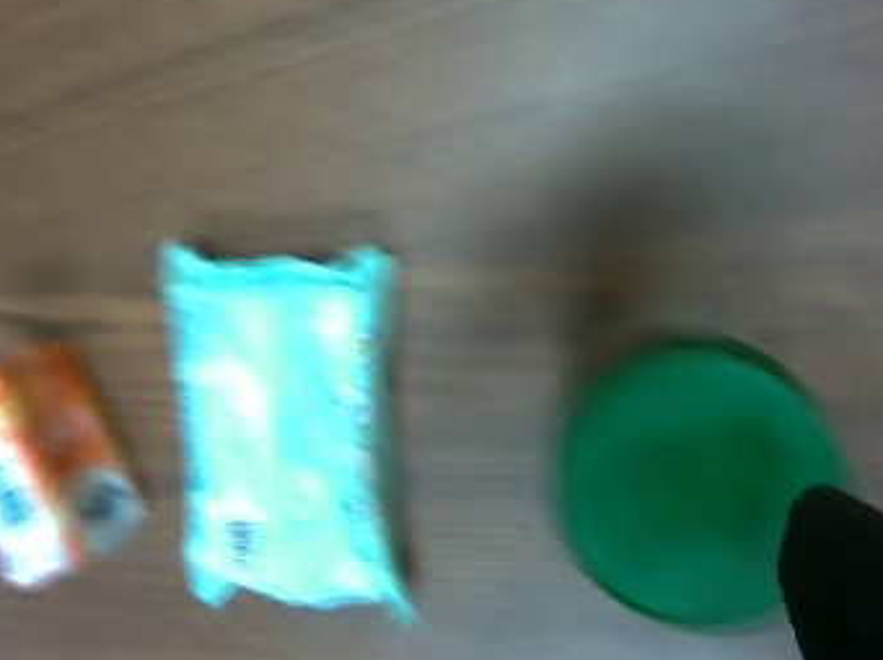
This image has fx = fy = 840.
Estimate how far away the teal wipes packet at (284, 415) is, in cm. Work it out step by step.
Real span ≈ 12.2 cm
Opposite edges: (277, 257), (293, 604)
Span in the image = √((293 - 277)² + (604 - 257)²) = 347 px
Distance = focal length · real span / span in the image = 840 · 12.2 / 347 = 29.5 cm
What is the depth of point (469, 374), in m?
0.28
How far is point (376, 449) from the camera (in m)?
0.28
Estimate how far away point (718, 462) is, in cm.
18.1
